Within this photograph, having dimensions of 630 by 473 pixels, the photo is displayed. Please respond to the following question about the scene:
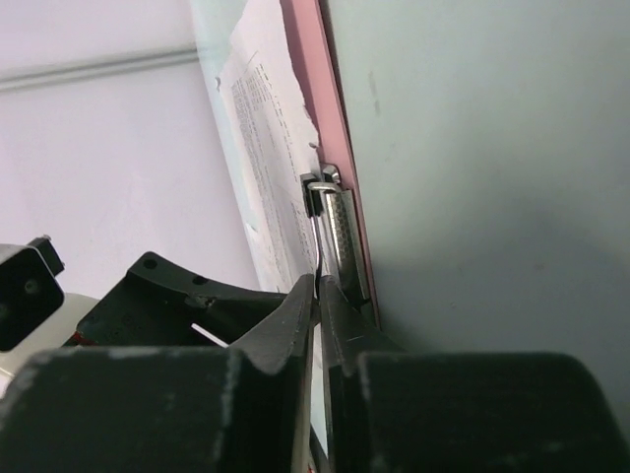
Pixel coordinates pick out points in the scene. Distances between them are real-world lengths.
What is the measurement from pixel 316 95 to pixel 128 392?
100 mm

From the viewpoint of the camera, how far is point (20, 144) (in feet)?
2.63

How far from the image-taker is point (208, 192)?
0.88m

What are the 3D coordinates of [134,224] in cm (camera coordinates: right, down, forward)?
(-41.2, -3.4, 85.3)

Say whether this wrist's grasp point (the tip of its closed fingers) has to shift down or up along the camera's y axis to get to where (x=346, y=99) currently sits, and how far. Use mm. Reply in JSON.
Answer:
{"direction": "up", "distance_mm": 53}

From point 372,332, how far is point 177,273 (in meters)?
0.17

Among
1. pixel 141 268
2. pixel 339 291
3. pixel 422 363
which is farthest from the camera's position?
pixel 141 268

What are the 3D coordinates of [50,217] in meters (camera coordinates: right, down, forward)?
(-0.578, -0.047, 0.818)

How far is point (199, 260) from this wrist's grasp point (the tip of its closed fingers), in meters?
0.78

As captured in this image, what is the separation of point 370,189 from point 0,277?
191 mm

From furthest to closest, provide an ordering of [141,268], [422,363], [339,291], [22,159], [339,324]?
[22,159] > [141,268] > [339,291] > [339,324] > [422,363]

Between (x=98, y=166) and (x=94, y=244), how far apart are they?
0.17m

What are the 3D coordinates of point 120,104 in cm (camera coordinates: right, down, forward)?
(-43.8, -29.6, 84.0)

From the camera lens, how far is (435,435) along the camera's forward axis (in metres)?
0.03

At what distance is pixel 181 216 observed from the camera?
2.863 ft

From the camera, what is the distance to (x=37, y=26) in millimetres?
698

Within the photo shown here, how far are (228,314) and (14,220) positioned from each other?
0.84 metres

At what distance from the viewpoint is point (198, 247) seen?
881mm

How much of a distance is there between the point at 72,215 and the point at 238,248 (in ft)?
1.19

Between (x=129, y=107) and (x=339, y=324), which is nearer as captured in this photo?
(x=339, y=324)

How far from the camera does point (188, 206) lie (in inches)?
34.44

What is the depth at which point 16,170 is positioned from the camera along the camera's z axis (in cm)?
80.2

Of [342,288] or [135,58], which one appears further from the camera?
[135,58]

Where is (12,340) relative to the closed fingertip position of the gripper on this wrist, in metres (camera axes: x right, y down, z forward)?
(-0.147, 0.032, 0.034)

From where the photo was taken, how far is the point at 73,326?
0.21m

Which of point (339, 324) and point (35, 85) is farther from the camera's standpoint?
point (35, 85)

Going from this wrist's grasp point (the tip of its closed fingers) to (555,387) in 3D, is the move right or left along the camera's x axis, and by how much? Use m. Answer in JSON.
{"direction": "right", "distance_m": 0.021}
